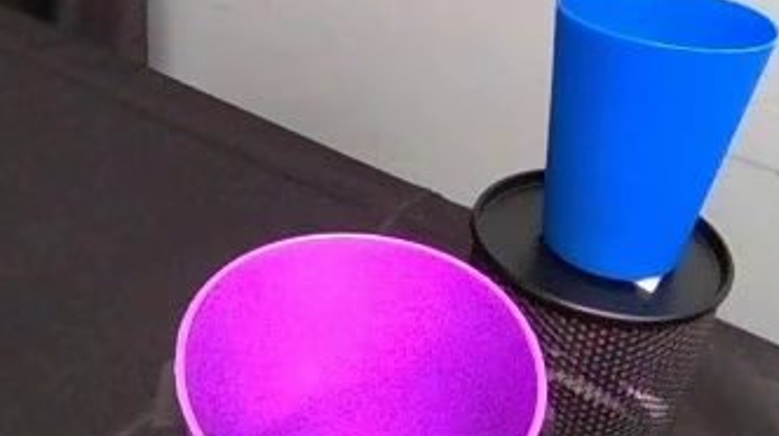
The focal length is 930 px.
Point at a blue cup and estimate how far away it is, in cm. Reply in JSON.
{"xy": [660, 64], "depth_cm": 24.7}
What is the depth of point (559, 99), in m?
0.282
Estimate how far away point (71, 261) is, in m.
0.436
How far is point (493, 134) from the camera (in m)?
0.797
